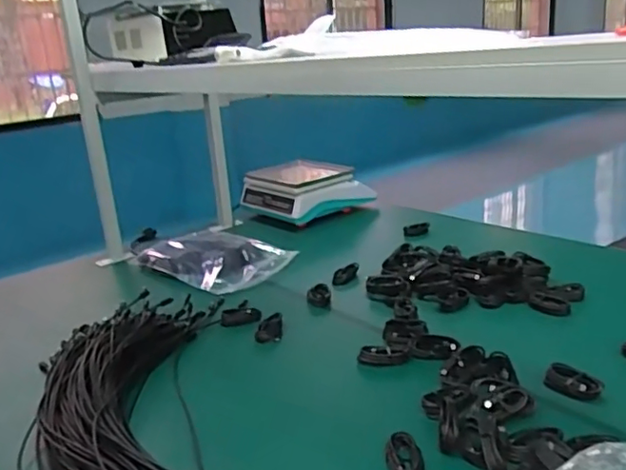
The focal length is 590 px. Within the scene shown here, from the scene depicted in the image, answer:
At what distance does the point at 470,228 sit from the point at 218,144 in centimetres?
67.9

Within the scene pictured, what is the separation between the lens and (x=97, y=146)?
1.322m

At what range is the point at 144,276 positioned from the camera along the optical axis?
1306 millimetres

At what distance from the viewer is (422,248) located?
4.145ft

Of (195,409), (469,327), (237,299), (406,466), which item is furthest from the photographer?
(237,299)

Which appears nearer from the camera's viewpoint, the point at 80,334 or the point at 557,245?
the point at 80,334

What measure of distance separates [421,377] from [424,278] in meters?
0.284

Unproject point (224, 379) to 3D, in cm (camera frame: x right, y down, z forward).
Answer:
(-13.4, 22.0, 89.7)

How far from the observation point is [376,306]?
3.594 feet

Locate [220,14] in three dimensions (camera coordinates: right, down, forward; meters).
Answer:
(-0.200, -0.475, 1.269)

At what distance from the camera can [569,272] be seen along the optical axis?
1101 millimetres

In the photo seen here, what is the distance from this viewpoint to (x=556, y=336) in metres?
0.947

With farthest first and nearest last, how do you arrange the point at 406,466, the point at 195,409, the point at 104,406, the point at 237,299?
the point at 237,299 > the point at 195,409 > the point at 104,406 > the point at 406,466

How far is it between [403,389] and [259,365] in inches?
9.09

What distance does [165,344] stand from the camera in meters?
0.967

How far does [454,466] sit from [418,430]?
8.4 cm

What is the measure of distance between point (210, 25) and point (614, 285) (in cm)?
93.1

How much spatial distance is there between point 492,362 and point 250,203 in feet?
3.271

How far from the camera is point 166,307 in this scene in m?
1.080

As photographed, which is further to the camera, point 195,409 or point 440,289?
point 440,289

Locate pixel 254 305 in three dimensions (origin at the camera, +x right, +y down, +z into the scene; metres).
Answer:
(-0.112, 0.136, 1.129)

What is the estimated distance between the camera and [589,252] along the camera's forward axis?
1136mm

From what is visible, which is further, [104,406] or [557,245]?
[557,245]
